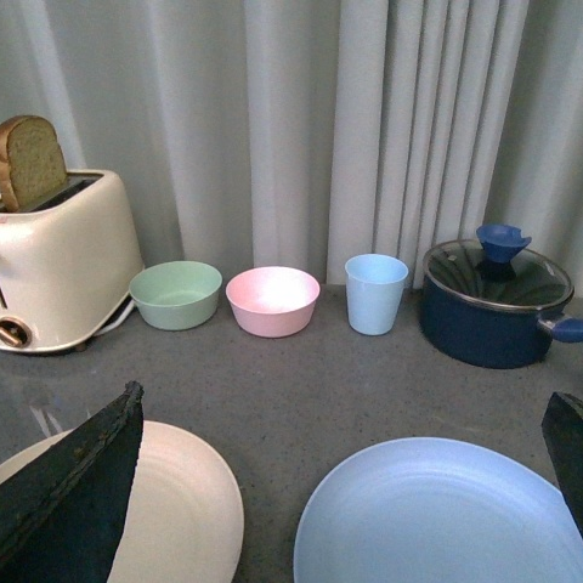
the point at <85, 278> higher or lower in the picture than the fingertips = higher
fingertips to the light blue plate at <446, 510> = 33.9 centimetres
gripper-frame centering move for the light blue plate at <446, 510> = right 10.8 centimetres, down 27.1 centimetres
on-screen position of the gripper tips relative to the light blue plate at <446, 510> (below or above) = above
